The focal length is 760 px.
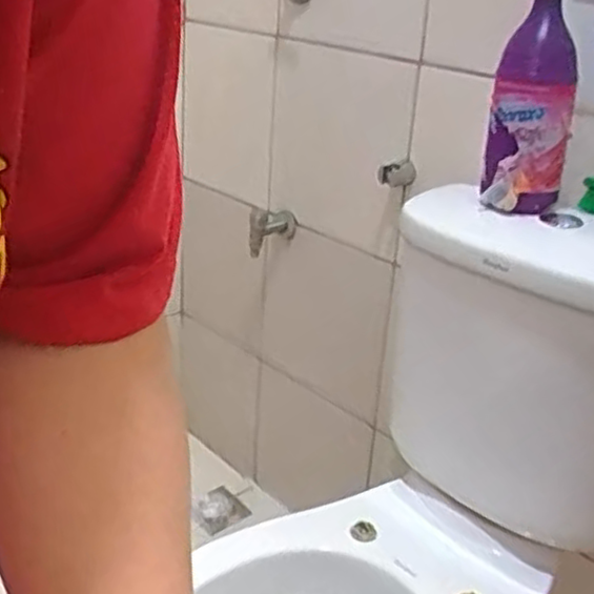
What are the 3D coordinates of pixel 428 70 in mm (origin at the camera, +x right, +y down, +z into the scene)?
(165, -284, 949)

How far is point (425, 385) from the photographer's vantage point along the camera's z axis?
0.878 meters

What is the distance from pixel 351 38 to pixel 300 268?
0.366m

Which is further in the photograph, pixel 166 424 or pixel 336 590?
pixel 336 590

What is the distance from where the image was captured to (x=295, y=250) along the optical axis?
1.229 metres

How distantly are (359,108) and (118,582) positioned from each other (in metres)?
0.904

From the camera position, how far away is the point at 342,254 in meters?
1.150

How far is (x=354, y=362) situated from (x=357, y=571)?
40.2 cm

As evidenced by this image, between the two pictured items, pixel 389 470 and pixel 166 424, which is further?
pixel 389 470

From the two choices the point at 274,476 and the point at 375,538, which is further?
the point at 274,476

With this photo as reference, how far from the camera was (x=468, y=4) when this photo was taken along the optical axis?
0.856m

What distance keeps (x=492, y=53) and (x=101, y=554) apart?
711mm

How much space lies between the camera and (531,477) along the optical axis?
0.794 m

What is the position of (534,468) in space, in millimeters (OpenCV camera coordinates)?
(249, 180, 789)

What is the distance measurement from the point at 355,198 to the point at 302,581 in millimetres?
523

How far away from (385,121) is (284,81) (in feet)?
0.702

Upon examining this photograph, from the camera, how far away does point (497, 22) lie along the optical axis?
799 mm

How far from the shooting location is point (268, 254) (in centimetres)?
127.2

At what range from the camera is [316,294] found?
3.998ft

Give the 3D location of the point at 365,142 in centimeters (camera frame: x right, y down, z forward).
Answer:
(9.6, -21.7, 106.3)

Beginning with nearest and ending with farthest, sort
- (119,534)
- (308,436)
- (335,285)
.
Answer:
(119,534) → (335,285) → (308,436)

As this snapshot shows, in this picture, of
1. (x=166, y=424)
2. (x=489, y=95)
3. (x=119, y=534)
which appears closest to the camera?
(x=119, y=534)

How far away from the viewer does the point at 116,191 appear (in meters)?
0.281
